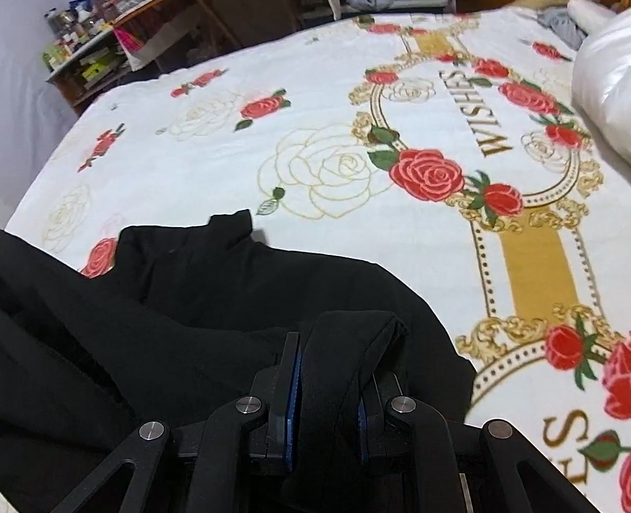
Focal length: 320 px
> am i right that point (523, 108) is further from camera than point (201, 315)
Yes.
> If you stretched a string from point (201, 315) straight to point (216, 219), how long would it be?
About 9.8 cm.
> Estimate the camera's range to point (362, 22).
About 73.2 cm.
